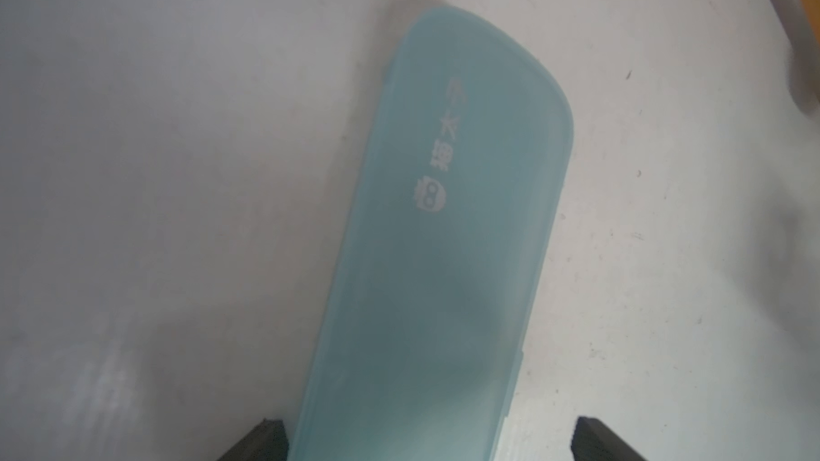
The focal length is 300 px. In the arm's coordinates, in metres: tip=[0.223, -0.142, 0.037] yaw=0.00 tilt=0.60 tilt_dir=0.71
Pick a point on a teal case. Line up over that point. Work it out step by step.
Teal case: at (410, 385)
Going straight down, the gripper lands at: (396, 402)
Offset right in the image ≈ 0.006 m
Offset up in the image ≈ 0.004 m
Image right, in the arm's axes = (cos(yaw), sin(yaw)) = (cos(0.00), sin(0.00)) = (1.000, 0.000)
Image up, in the arm's axes = (-sin(yaw), cos(yaw)) = (0.000, 1.000)
Move = offset right × image right + offset up × image up = 0.006 × (1.000, 0.000) + 0.004 × (0.000, 1.000) = (0.006, 0.004) m
New position = tip + move = (0.223, -0.142) + (0.006, 0.004) = (0.229, -0.138) m
Length of the move = √(0.006² + 0.004²) = 0.007 m
Lined up already (within 0.02 m)? 0.007 < 0.02, so yes
